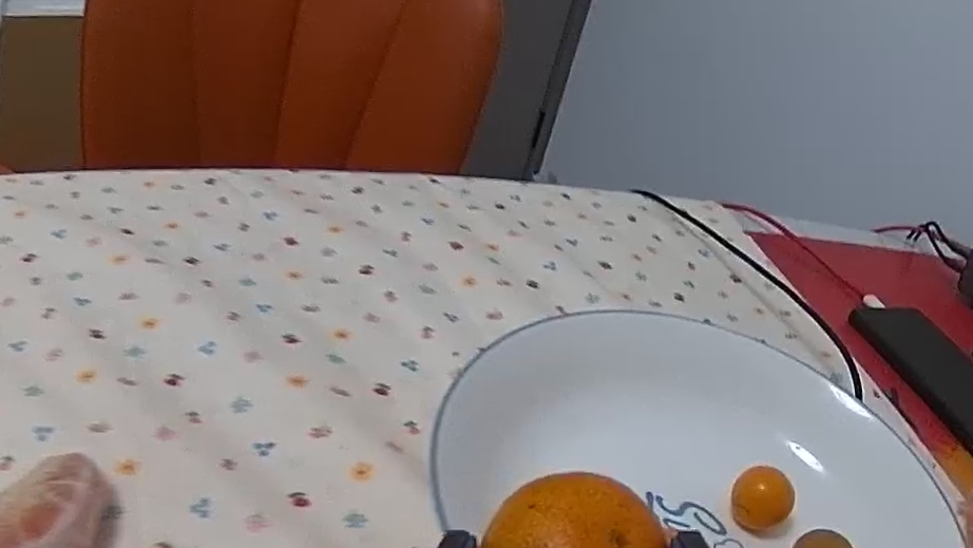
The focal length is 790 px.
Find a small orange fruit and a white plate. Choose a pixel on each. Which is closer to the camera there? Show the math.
Small orange fruit: at (763, 496), depth: about 29.5 cm
White plate: at (649, 385), depth: about 33.6 cm
Depths: 29.5 < 33.6
Closer to the camera: small orange fruit
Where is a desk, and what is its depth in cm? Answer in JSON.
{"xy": [58, 314], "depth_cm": 29.0}
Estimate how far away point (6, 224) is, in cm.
32.9
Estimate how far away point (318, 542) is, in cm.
24.6
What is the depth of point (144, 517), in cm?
23.2
